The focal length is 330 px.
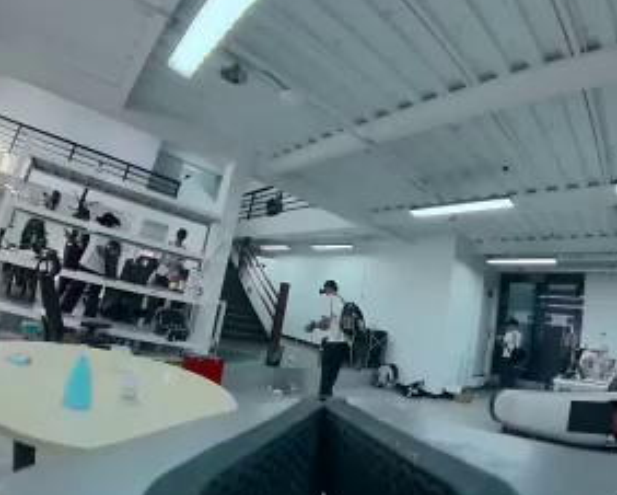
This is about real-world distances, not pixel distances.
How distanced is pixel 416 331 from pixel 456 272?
1.189m

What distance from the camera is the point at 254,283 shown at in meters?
6.816

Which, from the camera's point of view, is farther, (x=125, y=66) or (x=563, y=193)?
(x=563, y=193)

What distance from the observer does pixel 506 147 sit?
264.4 centimetres

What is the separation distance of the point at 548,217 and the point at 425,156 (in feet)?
7.574

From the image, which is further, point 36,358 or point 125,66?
point 125,66

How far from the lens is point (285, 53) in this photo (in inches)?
85.60

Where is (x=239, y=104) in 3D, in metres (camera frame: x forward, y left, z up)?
(2.940, 0.657, 1.358)

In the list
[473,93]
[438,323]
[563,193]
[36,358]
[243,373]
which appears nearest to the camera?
[36,358]

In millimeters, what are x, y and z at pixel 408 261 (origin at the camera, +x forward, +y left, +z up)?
(5685, -1762, -256)

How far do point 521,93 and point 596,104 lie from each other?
27.08 inches

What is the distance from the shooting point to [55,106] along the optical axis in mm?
6324

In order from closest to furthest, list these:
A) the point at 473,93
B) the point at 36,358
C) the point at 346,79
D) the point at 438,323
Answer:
1. the point at 36,358
2. the point at 473,93
3. the point at 346,79
4. the point at 438,323

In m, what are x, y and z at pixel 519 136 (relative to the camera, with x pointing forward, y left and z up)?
(2.447, -1.804, 0.944)

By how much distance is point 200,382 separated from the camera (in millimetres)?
1314

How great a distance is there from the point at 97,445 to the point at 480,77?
267.8 cm

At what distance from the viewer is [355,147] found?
300.4 cm

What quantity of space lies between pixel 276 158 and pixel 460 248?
347.6 centimetres

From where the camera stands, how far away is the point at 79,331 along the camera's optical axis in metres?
2.258

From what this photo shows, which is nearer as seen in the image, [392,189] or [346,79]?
[346,79]

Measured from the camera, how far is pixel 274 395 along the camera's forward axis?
3.880 m

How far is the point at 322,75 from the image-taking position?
7.699ft

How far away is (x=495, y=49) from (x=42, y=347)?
9.351 feet
